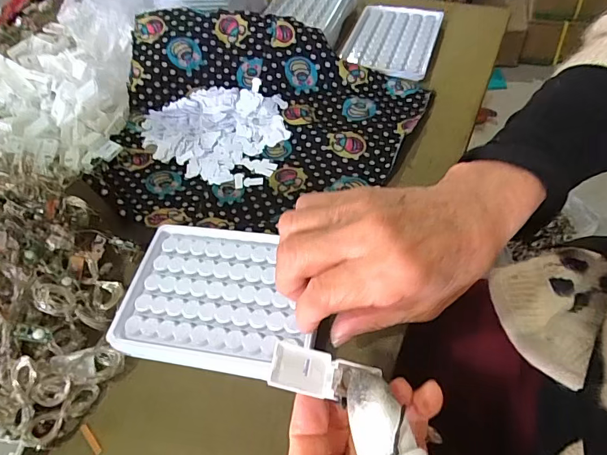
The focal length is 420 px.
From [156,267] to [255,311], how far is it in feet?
0.274

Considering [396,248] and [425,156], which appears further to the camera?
[425,156]

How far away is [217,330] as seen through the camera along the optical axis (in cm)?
26.8

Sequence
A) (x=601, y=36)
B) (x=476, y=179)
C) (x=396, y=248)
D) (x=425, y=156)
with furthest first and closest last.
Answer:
(x=425, y=156) > (x=601, y=36) > (x=476, y=179) > (x=396, y=248)

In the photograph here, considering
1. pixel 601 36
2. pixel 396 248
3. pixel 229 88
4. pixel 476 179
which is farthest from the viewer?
pixel 229 88

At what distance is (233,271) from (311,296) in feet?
0.304

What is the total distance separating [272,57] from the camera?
0.417 metres

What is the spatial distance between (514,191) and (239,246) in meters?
0.183

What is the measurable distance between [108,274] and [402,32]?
41.2 cm

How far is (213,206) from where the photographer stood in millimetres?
359

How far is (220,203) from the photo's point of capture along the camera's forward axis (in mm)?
360

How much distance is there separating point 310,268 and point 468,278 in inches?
3.34

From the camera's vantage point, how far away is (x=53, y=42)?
543mm

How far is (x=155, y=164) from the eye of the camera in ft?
1.305

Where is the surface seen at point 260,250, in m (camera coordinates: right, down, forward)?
(-0.031, 0.016, 0.305)

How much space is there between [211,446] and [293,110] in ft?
0.971

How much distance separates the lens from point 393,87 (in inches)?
17.05

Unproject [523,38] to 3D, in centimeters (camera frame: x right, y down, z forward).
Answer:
(81.9, -70.6, 157.7)

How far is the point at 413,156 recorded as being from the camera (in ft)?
1.253

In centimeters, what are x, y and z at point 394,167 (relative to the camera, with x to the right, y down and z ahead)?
(8.0, -5.3, 37.1)

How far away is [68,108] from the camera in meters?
0.420

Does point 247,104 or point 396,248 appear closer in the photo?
point 396,248

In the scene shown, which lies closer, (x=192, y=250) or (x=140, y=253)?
(x=192, y=250)
